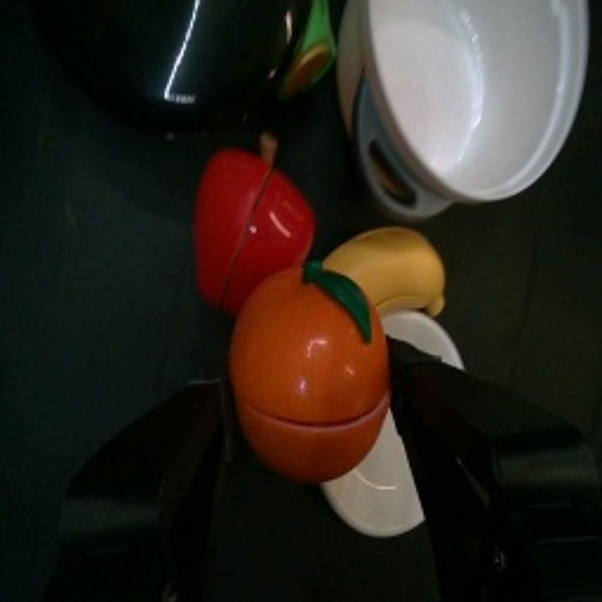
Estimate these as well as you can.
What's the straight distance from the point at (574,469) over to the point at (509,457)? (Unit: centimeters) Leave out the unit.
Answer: 1.3
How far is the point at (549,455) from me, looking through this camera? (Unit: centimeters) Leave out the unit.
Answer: 7.2
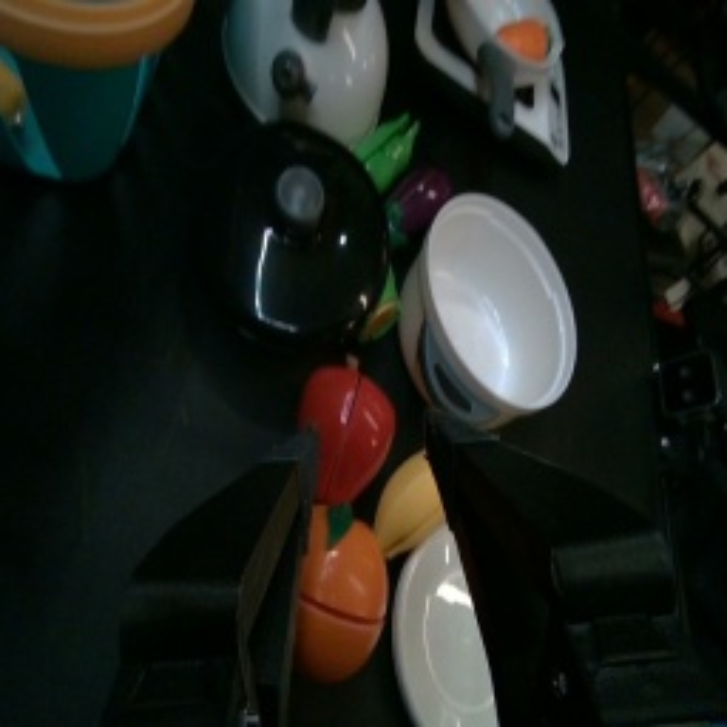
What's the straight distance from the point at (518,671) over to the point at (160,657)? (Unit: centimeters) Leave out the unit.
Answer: 7.5
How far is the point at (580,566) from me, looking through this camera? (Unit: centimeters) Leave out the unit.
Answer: 7.1
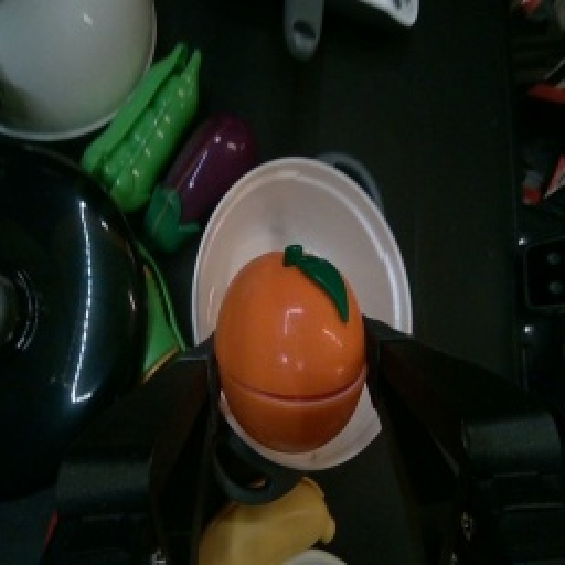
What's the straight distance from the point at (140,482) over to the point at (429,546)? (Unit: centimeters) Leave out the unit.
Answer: 8.0
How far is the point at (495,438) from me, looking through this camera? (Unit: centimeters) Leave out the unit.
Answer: 7.2
